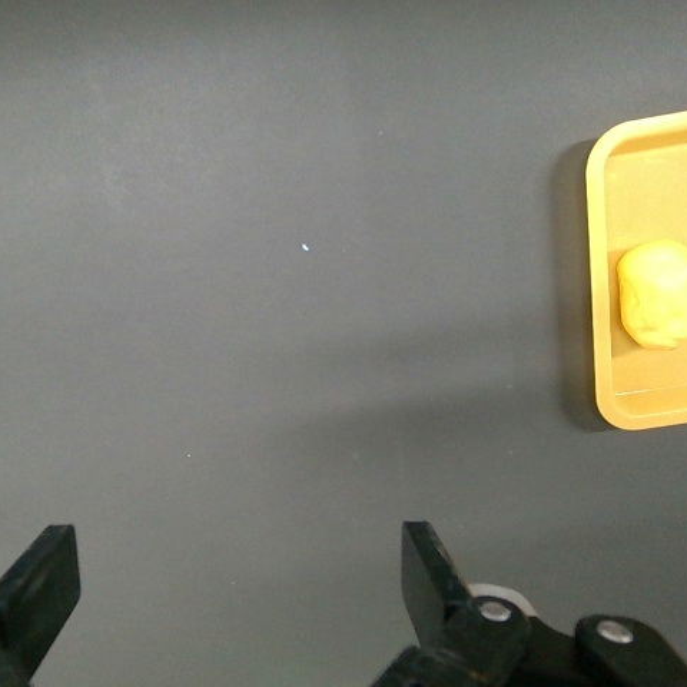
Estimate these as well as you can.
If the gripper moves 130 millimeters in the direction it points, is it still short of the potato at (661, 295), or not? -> yes
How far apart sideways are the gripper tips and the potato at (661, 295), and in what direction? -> right: 319 millimeters
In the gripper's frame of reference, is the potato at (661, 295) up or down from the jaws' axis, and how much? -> up: 81 millimeters
